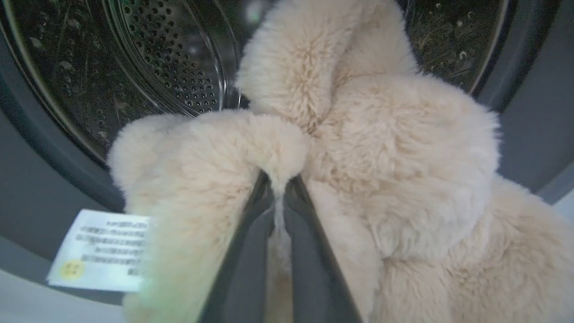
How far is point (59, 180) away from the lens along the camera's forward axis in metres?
0.127

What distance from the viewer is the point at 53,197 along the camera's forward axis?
0.395ft

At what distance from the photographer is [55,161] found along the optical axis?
0.128 meters

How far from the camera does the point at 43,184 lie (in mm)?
117

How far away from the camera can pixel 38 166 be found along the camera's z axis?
0.381 ft

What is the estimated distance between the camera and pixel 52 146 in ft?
0.425

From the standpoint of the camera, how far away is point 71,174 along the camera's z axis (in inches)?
5.37

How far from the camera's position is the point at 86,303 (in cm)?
13.9

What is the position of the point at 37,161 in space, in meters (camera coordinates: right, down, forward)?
(-0.139, 0.000, 0.117)

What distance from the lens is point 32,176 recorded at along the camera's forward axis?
0.366ft
